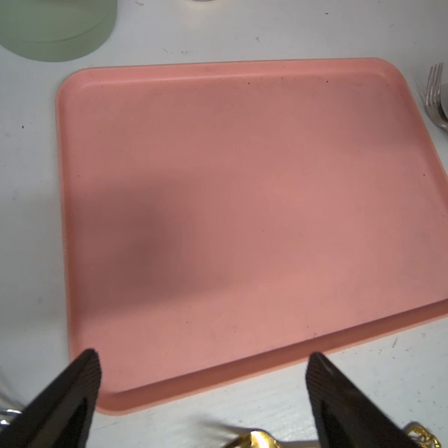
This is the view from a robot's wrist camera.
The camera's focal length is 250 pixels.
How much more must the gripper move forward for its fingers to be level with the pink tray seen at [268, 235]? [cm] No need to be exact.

14 cm in the pointing direction.

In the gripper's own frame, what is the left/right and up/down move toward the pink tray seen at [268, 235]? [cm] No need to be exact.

Move the gripper 6 cm right and 3 cm down.

